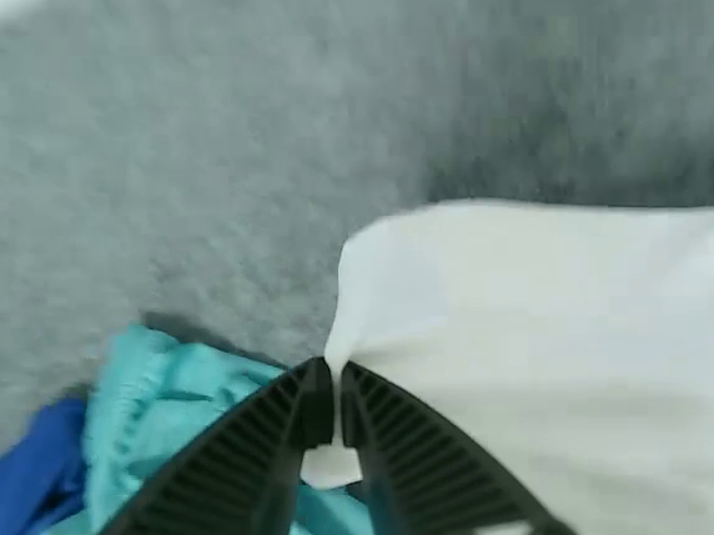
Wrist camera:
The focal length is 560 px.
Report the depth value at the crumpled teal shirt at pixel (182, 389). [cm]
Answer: Approximately 29.4 cm.
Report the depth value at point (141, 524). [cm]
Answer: Approximately 8.0 cm.
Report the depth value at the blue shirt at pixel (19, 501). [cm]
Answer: Approximately 28.1 cm.
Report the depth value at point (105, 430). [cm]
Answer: Approximately 27.9 cm.
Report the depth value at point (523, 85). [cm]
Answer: Approximately 28.8 cm.
